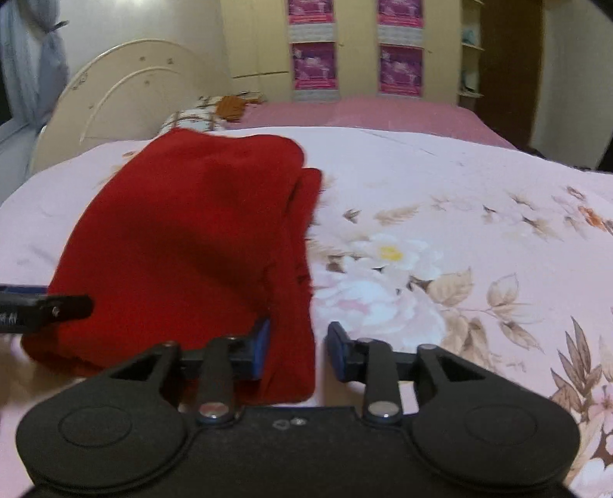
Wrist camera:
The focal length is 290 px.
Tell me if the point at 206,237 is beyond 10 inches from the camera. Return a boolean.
False
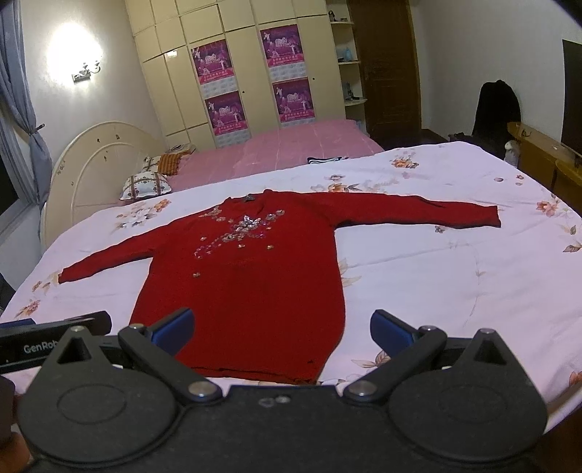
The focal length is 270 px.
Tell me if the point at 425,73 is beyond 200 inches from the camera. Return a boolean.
False
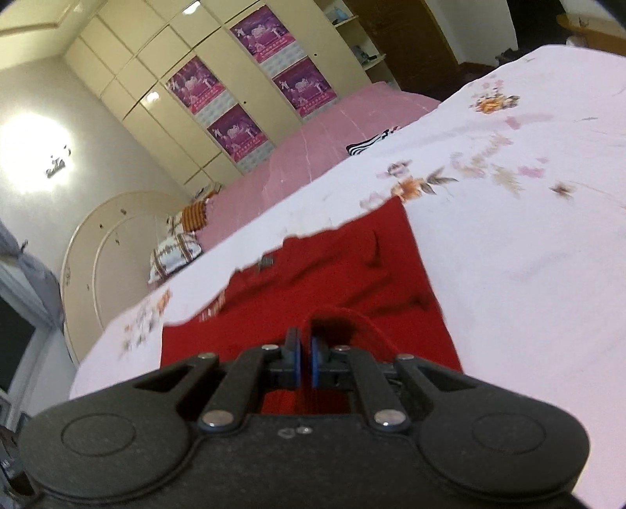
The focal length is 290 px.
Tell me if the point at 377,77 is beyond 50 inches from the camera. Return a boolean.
True
